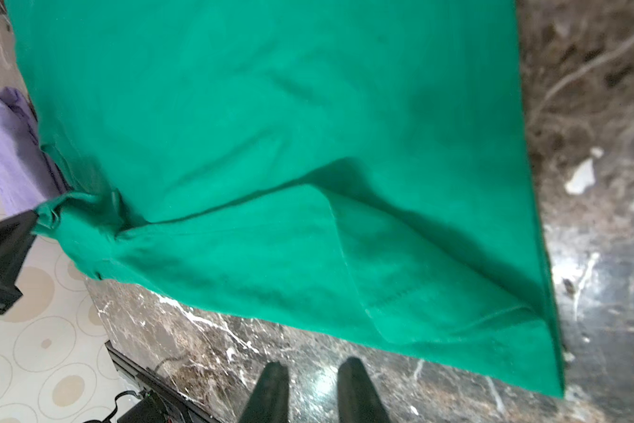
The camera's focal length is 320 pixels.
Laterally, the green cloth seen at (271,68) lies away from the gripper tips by 23 millimeters to the left.
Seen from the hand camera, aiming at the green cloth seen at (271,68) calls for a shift up.
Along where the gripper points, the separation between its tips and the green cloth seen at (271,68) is 114 millimeters.
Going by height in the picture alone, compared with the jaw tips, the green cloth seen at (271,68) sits higher.
